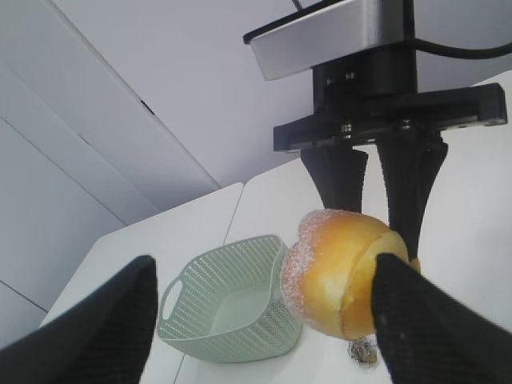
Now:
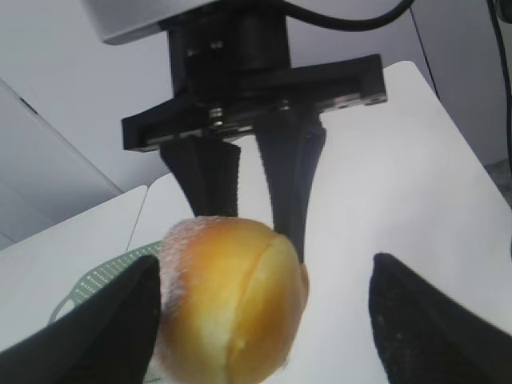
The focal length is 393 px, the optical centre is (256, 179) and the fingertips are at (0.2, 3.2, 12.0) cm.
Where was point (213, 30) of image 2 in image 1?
[348, 63]
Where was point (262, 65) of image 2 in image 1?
[389, 91]
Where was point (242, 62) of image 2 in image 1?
[372, 89]
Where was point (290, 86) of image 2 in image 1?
[412, 108]
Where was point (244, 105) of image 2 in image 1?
[371, 122]
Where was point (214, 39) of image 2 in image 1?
[348, 71]
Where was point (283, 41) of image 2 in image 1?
[410, 70]
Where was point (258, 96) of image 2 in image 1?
[384, 116]
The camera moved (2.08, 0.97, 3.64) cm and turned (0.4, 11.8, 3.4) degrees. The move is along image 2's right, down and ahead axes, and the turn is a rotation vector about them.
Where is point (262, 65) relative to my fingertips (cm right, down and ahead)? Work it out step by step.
In image 1: (389, 91)
Lens distortion: small
With the camera's turn undone = (389, 91) rotated by (-0.4, -11.8, -3.4) degrees = (298, 93)
Disparity in x = 298 − 262 = 36 px
Pixels from centre = 298 − 256 = 42 px
Depth = (focal length × move right − pixels from centre × move ahead) ÷ disparity = (393 × 2.08 − 42 × 3.64) ÷ 36 = (817.44 − 152.88) ÷ 36 = 664.56 ÷ 36 = 18.5 cm
Right of the camera = (x − centre x) × depth ÷ focal length = (262 − 256) × 18.5 ÷ 393 = 0.3 cm
Down from the camera = (y − centre y) × depth ÷ focal length = (65 − 179) × 18.5 ÷ 393 = -5.4 cm
Offset = (right, down, depth) − fingertips = (0.3, -5.4, 18.5) − (0.2, 3.2, 12.0) = (0.1, -8.6, 6.5) cm
Between the fingers? no
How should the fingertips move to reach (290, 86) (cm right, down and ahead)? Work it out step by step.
In image 1: (412, 108)
Lens distortion: small
With the camera's turn undone = (412, 108) rotated by (-0.4, -11.8, -3.4) degrees = (320, 108)
Disparity in x = 320 − 290 = 30 px
Pixels from centre = 320 − 256 = 64 px
Depth = (focal length × move right − pixels from centre × move ahead) ÷ disparity = (393 × 2.08 − 64 × 3.64) ÷ 30 = (817.44 − 232.96) ÷ 30 = 584.48 ÷ 30 = 19.5 cm
Right of the camera = (x − centre x) × depth ÷ focal length = (290 − 256) × 19.5 ÷ 393 = 1.7 cm
Down from the camera = (y − centre y) × depth ÷ focal length = (86 − 179) × 19.5 ÷ 393 = -4.6 cm
Offset = (right, down, depth) − fingertips = (1.7, -4.6, 19.5) − (0.2, 3.2, 12.0) = (1.5, -7.8, 7.5) cm
Between the fingers? no
